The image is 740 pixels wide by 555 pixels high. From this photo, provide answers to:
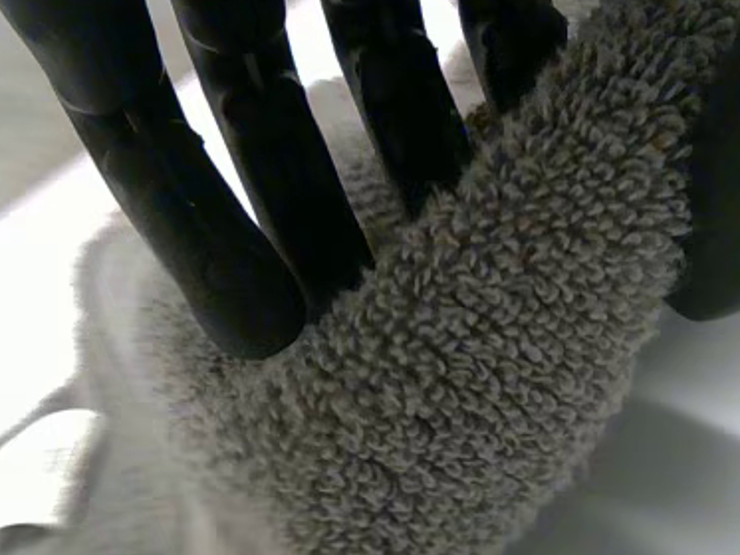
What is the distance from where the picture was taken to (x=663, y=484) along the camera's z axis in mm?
258

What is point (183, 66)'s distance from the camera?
75.7cm

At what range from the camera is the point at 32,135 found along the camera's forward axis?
71.3 cm

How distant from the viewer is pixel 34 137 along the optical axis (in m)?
0.714

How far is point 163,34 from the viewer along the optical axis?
75.1cm
